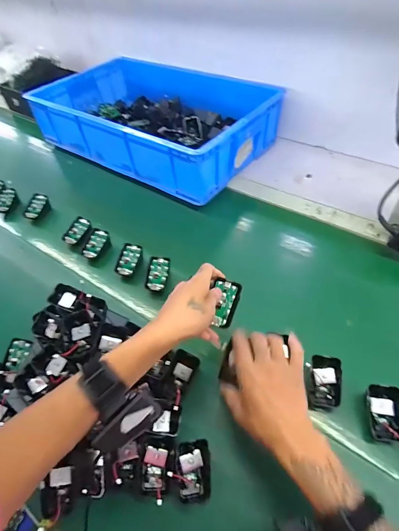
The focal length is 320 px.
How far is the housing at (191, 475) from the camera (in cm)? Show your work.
Endpoints: (193, 441), (193, 503)
Physical size ≈ 8.0 cm
Size in the image = 503 - 441 = 62 px
Distance = focal length * physical size / size in the image = 320 * 8.0 / 62 = 41.3 cm
